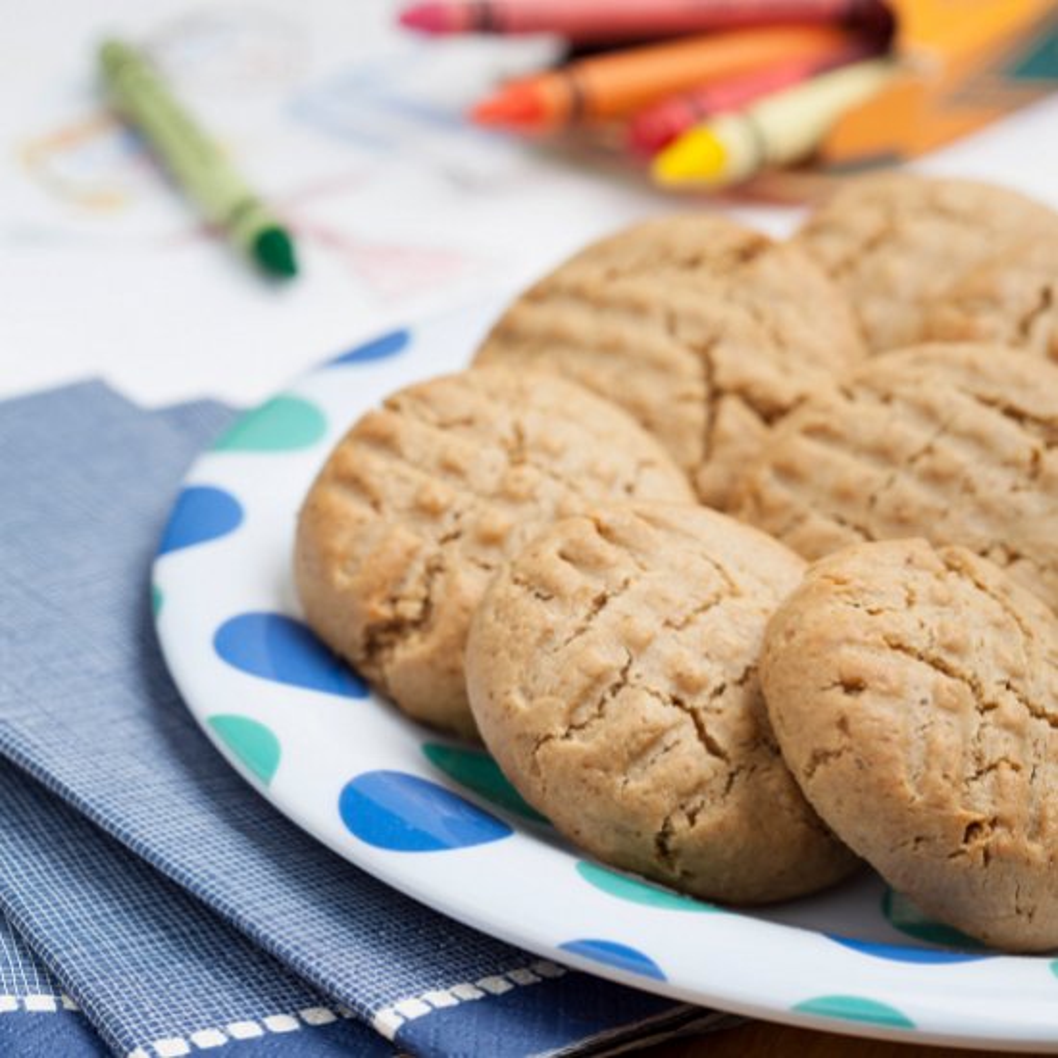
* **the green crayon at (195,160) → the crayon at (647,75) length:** 4.0 inches
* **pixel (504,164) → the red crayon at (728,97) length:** 2.2 inches
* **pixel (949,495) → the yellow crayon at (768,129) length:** 7.6 inches
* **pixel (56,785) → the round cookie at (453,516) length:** 2.8 inches
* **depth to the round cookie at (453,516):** 17.1 inches
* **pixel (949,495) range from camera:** 16.8 inches
